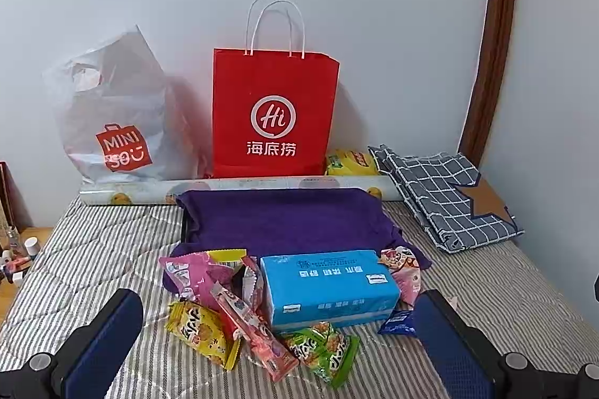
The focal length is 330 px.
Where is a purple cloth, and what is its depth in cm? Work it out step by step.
Position in the image: (259, 222)
Endpoints: (186, 218), (399, 229)
Apparent size = sqrt((399 - 186)**2 + (229 - 218)**2) = 213 px
Actual size ~ 34.6 cm
Distance = focal length * actual size / apparent size = 330 * 34.6 / 213 = 53.6 cm
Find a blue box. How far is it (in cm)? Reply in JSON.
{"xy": [342, 288], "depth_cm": 35.0}
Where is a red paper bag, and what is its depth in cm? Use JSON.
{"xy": [274, 100], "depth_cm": 58.1}
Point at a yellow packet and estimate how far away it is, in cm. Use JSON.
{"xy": [194, 324], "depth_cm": 30.6}
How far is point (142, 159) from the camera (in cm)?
55.5
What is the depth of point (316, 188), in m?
0.614
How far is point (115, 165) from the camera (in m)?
0.548
